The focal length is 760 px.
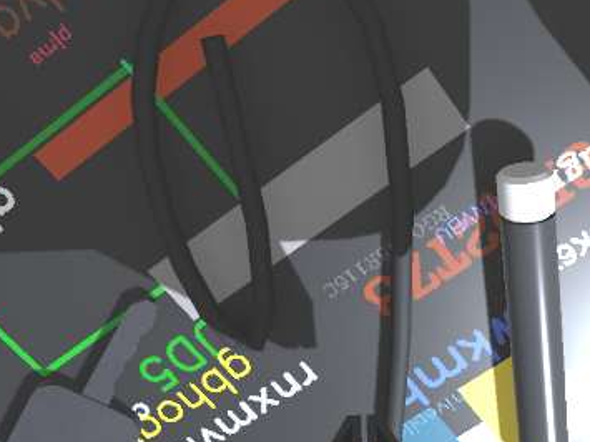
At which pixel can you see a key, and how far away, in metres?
(83,417), 0.173 metres

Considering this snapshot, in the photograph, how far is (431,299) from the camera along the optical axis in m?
0.161

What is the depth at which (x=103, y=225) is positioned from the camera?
0.523ft

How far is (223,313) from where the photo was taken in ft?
0.533

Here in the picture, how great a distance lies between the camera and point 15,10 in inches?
5.69

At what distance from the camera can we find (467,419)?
0.565 feet

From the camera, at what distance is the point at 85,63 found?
147 mm

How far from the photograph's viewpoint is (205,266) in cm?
16.2

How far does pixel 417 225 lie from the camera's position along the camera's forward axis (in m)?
0.155

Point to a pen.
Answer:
(535, 329)
